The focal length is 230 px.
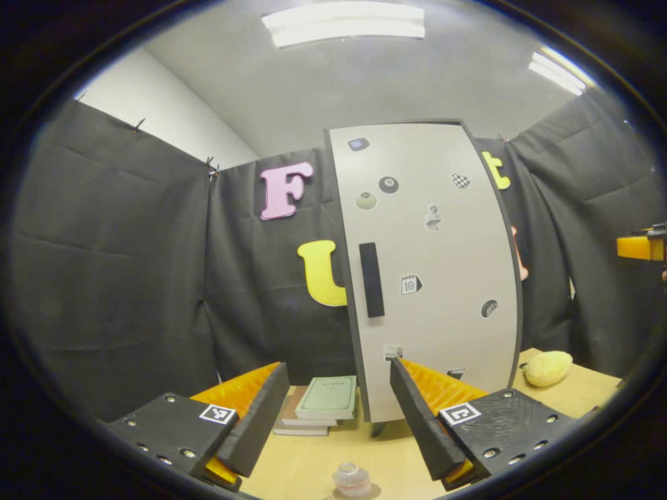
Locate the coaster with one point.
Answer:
[375, 493]

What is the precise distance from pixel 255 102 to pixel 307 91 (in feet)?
1.881

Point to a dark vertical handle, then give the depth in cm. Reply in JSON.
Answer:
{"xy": [372, 280], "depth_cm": 43.8}

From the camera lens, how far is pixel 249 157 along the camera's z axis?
8.196ft

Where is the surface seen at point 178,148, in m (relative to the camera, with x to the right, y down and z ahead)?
(-0.900, -0.667, 0.928)

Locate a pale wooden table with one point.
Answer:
[313,465]

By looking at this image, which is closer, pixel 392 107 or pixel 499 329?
pixel 499 329

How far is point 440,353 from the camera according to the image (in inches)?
14.69

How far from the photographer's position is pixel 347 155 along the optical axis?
0.518 metres

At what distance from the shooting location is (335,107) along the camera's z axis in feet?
6.564

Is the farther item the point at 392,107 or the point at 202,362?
the point at 392,107

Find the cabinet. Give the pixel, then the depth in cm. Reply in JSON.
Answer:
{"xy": [431, 278], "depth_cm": 41.2}

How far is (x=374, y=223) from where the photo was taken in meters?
0.466

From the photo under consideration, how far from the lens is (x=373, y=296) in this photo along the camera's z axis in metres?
0.431

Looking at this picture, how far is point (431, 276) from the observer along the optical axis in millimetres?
412

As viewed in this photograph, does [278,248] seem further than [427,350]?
Yes

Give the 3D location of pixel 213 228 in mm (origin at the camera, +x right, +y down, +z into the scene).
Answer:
(-655, -132, 1084)

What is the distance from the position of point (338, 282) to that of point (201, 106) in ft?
7.762

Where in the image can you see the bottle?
[351, 479]

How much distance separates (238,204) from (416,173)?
0.976 meters

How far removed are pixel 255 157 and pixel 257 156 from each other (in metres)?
0.159

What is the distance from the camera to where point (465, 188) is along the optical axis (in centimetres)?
42.2
